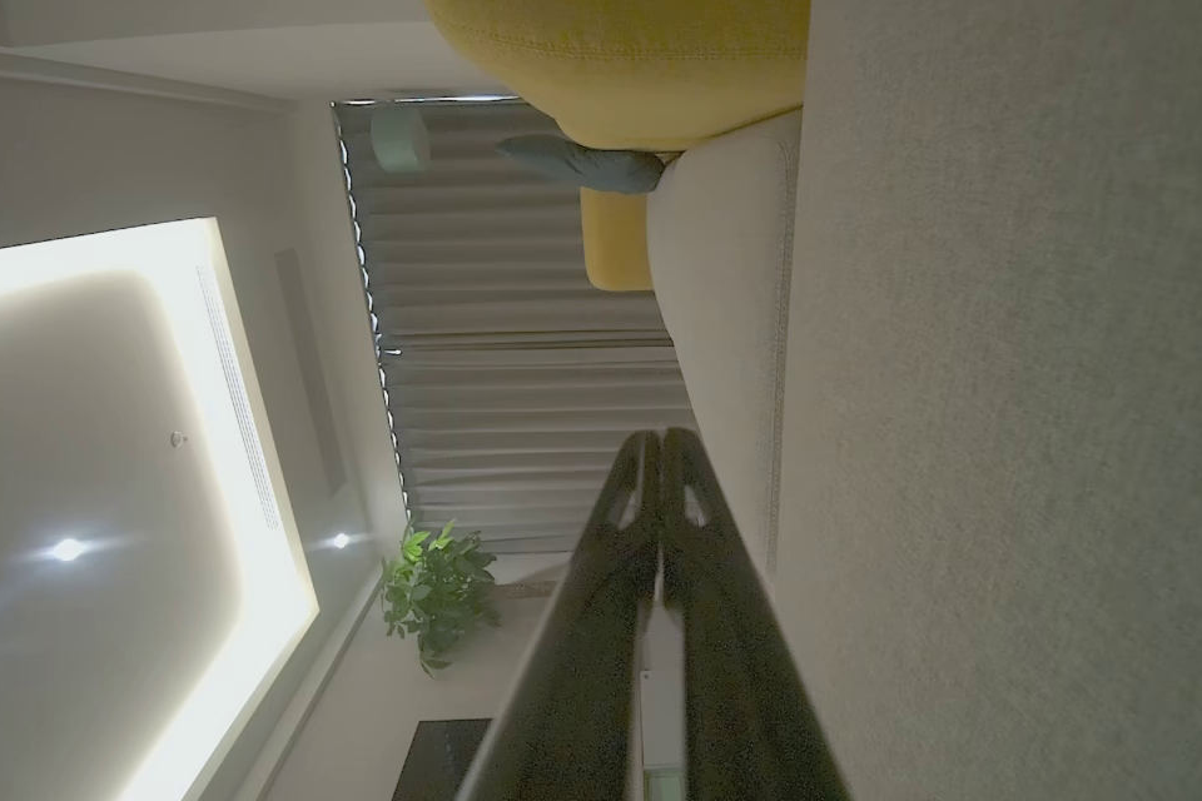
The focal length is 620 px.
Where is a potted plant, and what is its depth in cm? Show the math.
Location: (435, 580)
Opposite edges: (387, 630), (482, 551)
Span in pixels = √((482 − 387)² + (630 − 551)²) = 124 px
Actual span ≈ 68.7 cm
Depth = focal length × actual span / span in pixels = 620 × 68.7 / 124 = 343.5 cm
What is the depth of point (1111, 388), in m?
0.14
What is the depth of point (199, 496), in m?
2.71
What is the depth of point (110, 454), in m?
2.24
